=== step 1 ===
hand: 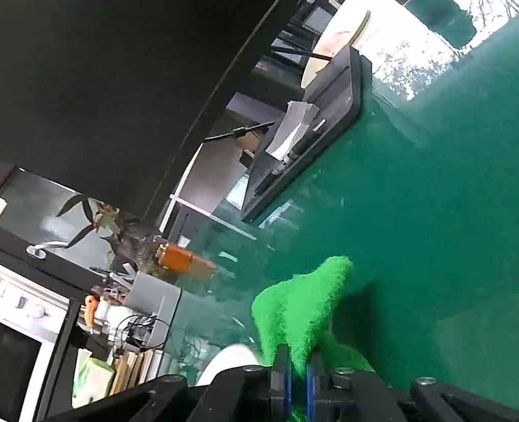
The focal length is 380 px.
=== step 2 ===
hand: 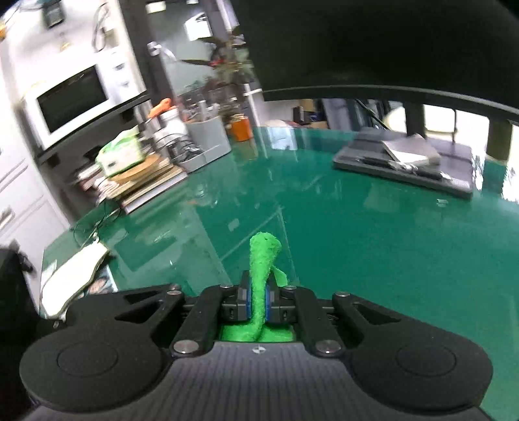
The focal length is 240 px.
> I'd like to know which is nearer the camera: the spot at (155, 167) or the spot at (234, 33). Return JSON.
{"result": "spot at (155, 167)"}
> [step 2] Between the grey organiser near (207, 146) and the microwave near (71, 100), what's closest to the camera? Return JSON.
{"result": "grey organiser"}
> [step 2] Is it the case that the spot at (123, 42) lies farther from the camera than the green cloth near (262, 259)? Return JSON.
{"result": true}
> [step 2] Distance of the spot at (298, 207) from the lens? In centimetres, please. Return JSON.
{"result_cm": 31}
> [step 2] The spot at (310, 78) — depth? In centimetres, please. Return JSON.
{"result_cm": 34}
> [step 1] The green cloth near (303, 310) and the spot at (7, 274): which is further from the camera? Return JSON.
{"result": "spot at (7, 274)"}
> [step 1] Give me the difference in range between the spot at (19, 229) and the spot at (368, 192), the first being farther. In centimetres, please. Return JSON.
{"result_cm": 92}
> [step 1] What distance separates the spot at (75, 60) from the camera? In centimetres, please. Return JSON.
{"result_cm": 37}
